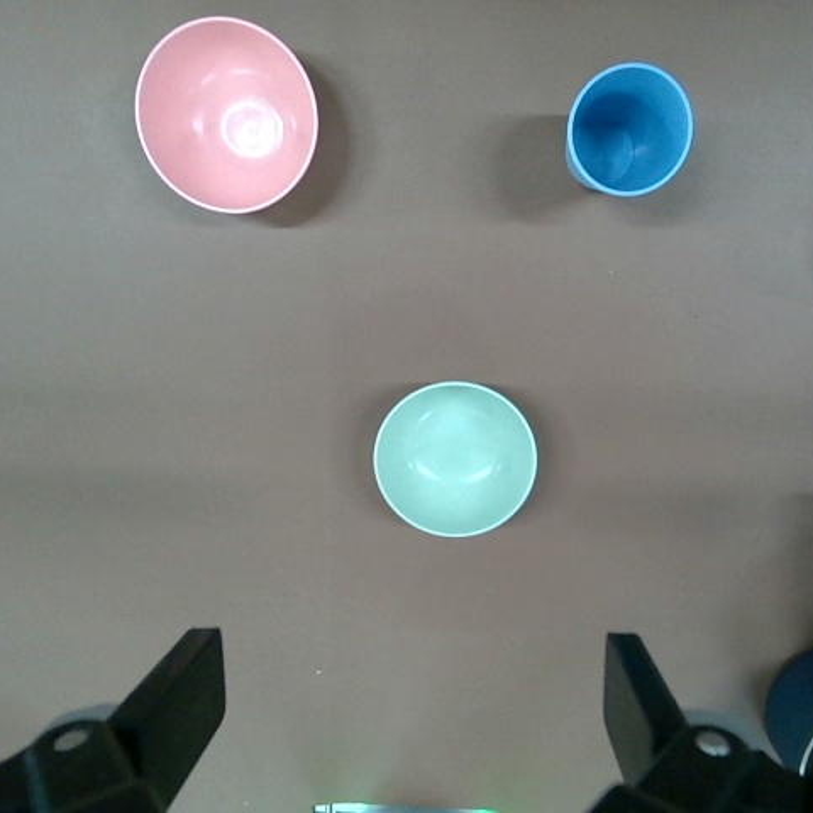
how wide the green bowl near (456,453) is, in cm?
13.8 cm
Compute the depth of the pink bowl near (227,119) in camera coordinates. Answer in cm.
52.1 cm
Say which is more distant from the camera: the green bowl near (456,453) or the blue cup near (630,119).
The green bowl
